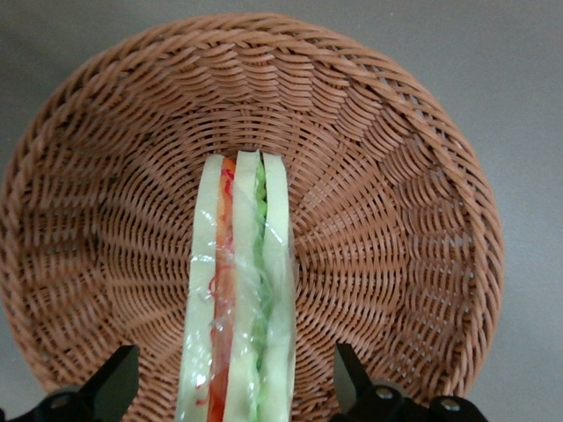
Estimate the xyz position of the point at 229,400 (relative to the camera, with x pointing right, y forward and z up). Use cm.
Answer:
(-2.2, 13.7, -7.5)

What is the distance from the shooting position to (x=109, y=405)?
11.8 centimetres

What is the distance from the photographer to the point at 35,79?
0.23 m

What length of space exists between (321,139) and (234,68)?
6.6cm

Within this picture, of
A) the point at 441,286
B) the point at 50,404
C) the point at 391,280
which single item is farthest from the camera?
the point at 391,280

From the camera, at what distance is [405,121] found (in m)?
0.17

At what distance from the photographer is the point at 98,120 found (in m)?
0.20

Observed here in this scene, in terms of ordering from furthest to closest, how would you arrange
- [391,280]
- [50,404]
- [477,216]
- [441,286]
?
1. [391,280]
2. [441,286]
3. [477,216]
4. [50,404]

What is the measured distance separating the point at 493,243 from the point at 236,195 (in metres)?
0.14

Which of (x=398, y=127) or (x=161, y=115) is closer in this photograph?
(x=398, y=127)

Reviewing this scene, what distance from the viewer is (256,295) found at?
0.16m

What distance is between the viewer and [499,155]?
0.735 feet

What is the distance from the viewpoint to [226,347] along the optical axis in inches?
5.70

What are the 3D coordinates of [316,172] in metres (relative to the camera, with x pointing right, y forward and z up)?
(0.020, 0.216, 0.027)

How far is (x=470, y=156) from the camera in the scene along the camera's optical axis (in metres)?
0.17

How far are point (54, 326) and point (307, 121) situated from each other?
0.695ft

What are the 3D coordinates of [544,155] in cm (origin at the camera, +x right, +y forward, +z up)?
(17.1, 22.2, 3.9)

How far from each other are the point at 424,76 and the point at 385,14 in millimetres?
46

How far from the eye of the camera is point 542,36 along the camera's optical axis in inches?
8.21

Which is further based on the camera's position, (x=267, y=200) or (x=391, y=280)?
(x=391, y=280)

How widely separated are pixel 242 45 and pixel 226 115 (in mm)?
52

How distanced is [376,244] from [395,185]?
0.04 metres

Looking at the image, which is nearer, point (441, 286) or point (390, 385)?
point (390, 385)
